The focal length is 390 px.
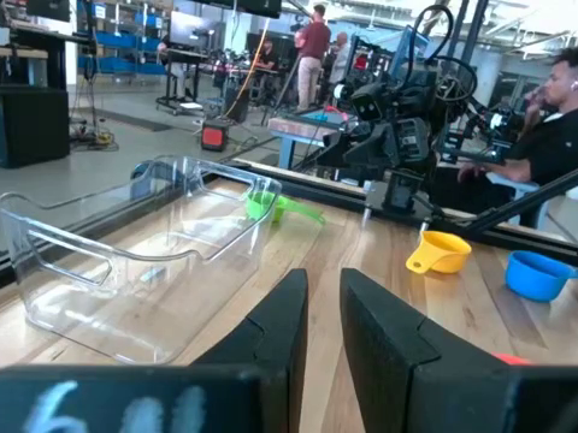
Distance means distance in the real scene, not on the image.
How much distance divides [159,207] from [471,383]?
0.604 m

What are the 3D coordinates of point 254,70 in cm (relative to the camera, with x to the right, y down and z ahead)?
(-37.4, -159.4, 426.2)

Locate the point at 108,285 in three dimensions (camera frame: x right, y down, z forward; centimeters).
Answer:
(-13.4, 5.2, 29.0)

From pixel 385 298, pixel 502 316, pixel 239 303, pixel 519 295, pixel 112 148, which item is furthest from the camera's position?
pixel 112 148

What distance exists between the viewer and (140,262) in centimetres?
26.7

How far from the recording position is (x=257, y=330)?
0.227 ft

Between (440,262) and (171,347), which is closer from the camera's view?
(171,347)

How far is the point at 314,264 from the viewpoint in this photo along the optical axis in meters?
0.528

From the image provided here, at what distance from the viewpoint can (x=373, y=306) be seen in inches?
3.18

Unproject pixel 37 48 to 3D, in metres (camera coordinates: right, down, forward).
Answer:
(-2.154, -1.441, 3.338)

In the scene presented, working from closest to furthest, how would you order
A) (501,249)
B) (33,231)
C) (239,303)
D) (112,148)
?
(33,231)
(239,303)
(501,249)
(112,148)

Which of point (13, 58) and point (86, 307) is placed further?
point (13, 58)

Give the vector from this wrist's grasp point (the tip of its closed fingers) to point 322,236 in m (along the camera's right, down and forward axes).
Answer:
(0.042, 0.012, 0.512)

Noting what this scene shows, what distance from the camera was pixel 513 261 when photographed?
546 millimetres

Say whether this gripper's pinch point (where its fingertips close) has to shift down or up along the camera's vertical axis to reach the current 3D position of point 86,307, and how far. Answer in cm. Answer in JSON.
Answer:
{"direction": "down", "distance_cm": 6.1}

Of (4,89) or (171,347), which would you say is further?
(4,89)

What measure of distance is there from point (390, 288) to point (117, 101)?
486.8 centimetres

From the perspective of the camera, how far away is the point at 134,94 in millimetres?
4716

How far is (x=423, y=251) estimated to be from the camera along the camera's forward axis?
1.767ft

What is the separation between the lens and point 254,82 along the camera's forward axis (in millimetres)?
4394

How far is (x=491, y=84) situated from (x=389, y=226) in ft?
12.876

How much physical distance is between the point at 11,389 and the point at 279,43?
4506 millimetres

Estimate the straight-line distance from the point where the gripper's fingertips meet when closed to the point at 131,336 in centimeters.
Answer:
28.8

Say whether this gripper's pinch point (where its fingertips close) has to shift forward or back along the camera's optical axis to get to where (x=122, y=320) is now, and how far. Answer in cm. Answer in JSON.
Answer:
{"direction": "forward", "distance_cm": 24.7}

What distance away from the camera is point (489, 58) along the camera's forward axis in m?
3.882

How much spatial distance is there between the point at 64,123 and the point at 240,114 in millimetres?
1866

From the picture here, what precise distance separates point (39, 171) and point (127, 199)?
9.521 feet
